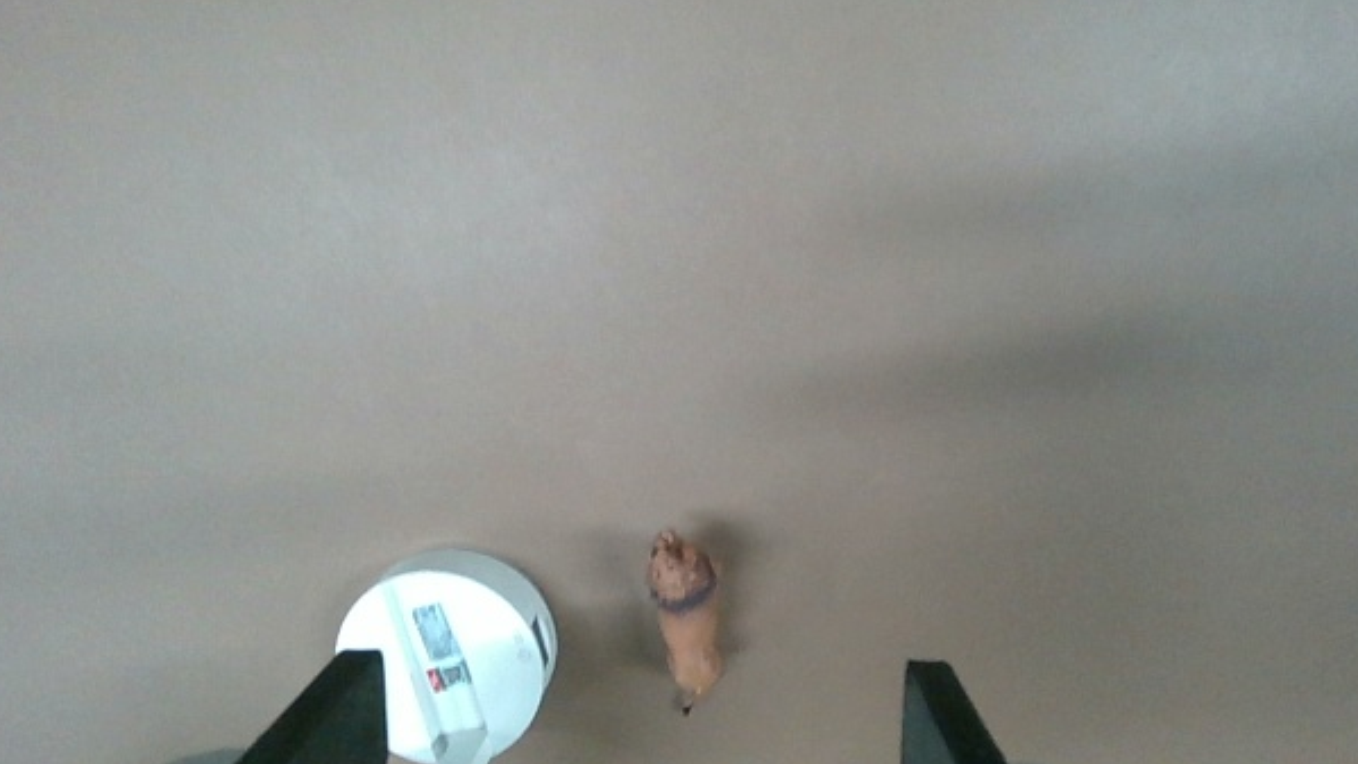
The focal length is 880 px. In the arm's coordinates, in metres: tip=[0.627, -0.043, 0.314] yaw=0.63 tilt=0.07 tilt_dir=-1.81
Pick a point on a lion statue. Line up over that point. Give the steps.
Lion statue: at (688, 613)
Going straight down, the gripper lands at: (715, 410)
Gap right in the picture ≈ -0.013 m
Gap up in the picture ≈ -0.091 m
Picture right, in the arm's axes = (cos(yaw), sin(yaw)) = (cos(0.63), sin(0.63)) = (0.808, 0.589)
Picture up, in the arm's axes = (-sin(yaw), cos(yaw)) = (-0.589, 0.808)
Move = gap right * picture right + gap up * picture up = -0.013 * (0.808, 0.589) + (-0.091) * (-0.589, 0.808) = (0.043, -0.081) m
New position = tip + move = (0.627, -0.043) + (0.043, -0.081) = (0.670, -0.124) m
Distance to move = sqrt(0.043^2 + (-0.081)^2) = 0.092 m
Lined up to begin with (within 0.02 m)? 0.092 >= 0.02, so no
